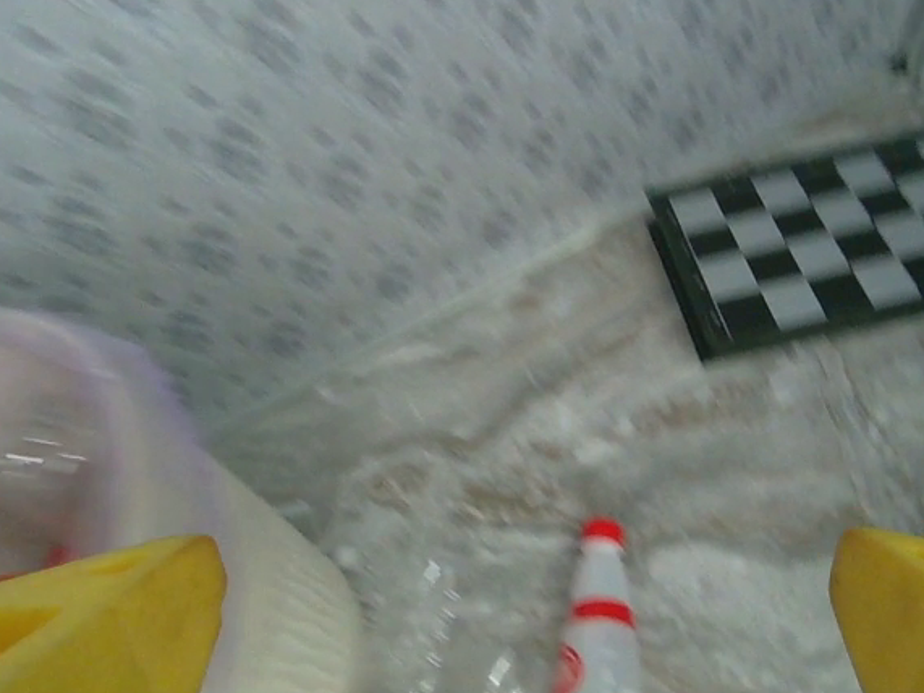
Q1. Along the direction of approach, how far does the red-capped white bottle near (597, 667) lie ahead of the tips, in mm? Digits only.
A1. 194

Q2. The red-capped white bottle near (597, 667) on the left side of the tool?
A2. no

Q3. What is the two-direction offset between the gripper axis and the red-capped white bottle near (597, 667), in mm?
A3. right 48; down 286

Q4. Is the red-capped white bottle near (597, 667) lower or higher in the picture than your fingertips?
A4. lower

